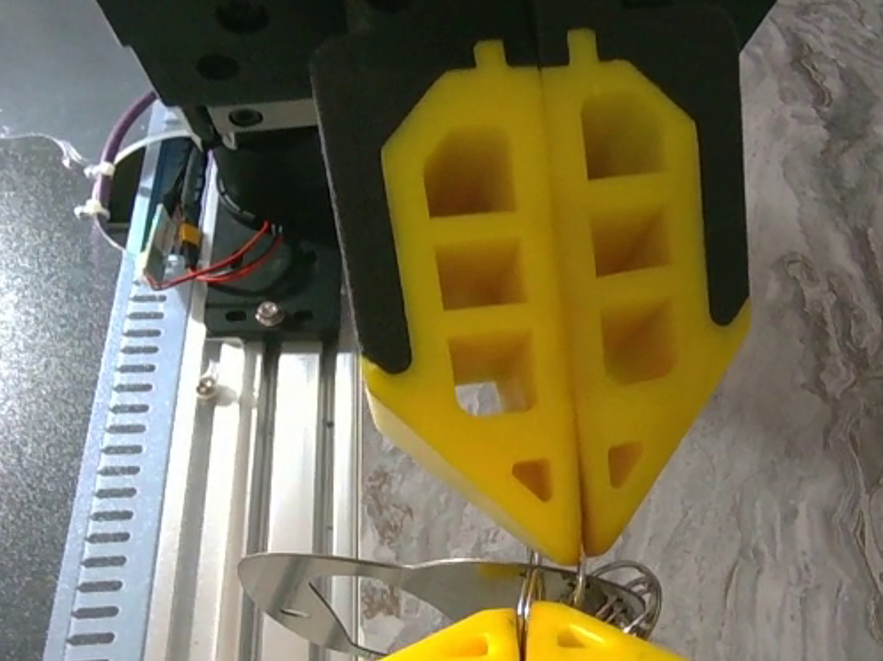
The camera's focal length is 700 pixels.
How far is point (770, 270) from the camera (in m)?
0.439
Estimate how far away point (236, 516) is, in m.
0.328
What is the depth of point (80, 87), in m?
0.432
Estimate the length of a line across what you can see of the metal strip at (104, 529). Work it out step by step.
Real span ≈ 4.0 cm
Endpoints: (71, 523), (156, 540)
Span in pixels = √((156 - 71)² + (540 - 523)²) = 87 px
